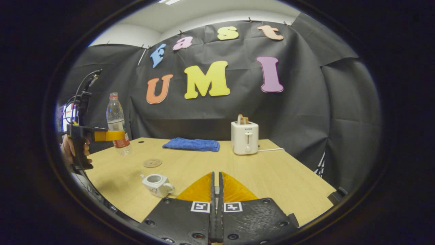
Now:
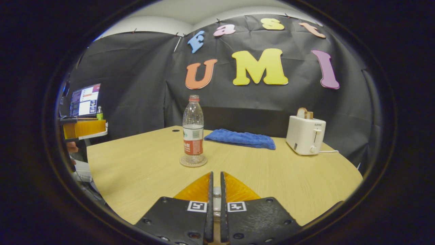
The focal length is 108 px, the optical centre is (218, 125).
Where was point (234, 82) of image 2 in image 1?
[185, 96]
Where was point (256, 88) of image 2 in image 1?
[203, 100]
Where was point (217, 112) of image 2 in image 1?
[173, 123]
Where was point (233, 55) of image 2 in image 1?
[185, 70]
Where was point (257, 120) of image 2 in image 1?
[205, 127]
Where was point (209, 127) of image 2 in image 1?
[168, 137]
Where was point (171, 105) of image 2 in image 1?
[136, 119]
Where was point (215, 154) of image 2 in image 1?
[170, 159]
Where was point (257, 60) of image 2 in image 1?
[205, 74]
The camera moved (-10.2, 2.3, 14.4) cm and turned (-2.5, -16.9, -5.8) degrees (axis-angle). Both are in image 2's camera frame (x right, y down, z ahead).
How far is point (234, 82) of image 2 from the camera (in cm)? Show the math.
In image 1: (185, 96)
Lens distortion: too large to triangulate
Depth: about 67.7 cm
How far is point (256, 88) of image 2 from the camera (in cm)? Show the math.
In image 1: (203, 100)
Lens distortion: too large to triangulate
Depth: about 60.7 cm
